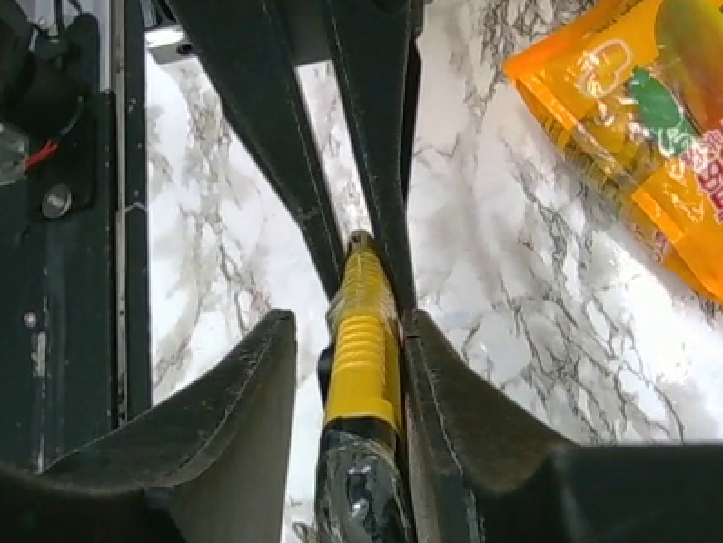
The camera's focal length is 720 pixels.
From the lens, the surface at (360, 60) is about 143 millimetres away.
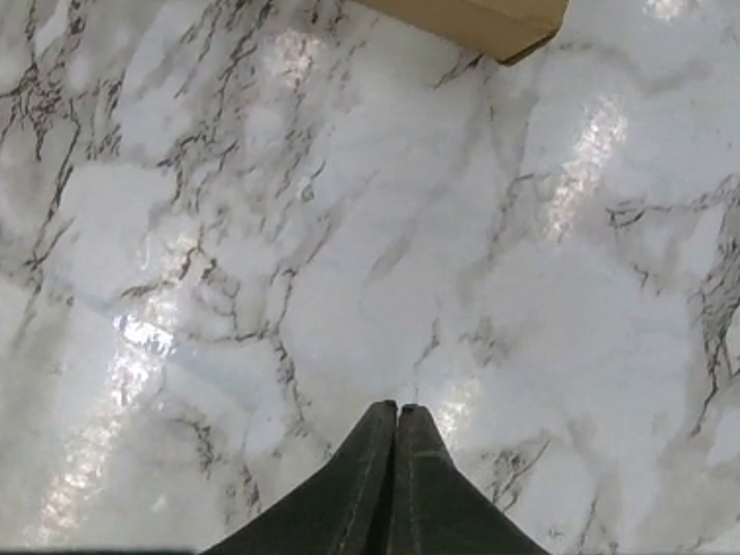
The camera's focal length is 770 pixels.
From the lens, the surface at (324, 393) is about 243 millimetres away.
